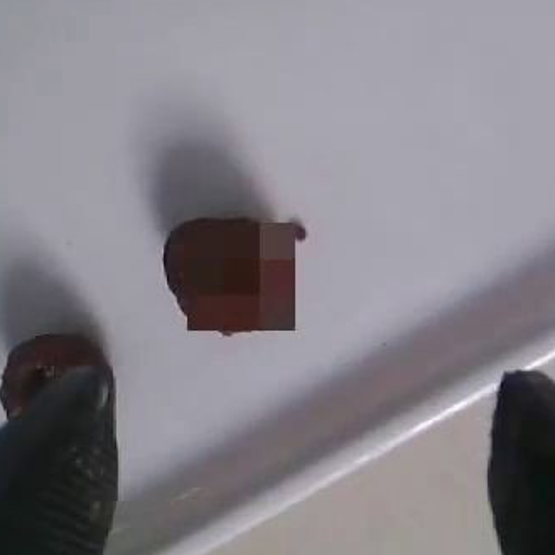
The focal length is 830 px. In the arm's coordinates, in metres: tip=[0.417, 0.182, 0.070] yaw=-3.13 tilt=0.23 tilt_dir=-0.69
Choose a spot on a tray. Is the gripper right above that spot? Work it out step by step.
Tray: pixel (528, 71)
Spot straight below the gripper: (356, 257)
Offset right in the image ~ 0.038 m
Offset up in the image ~ 0.047 m
Image right, in the arm's axes = (cos(yaw), sin(yaw)) = (cos(-3.13), sin(-3.13)) = (-1.000, -0.012)
Image up, in the arm's axes = (-sin(yaw), cos(yaw)) = (0.012, -1.000)
Move = offset right * image right + offset up * image up = 0.038 * (-1.000, -0.012) + 0.047 * (0.012, -1.000) = (-0.037, -0.047) m
New position = tip + move = (0.417, 0.182) + (-0.037, -0.047) = (0.380, 0.135) m
Distance to move = sqrt((-0.037)**2 + (-0.047)**2) = 0.060 m
Lined up (within 0.02 m)? 0.060 >= 0.02, so no
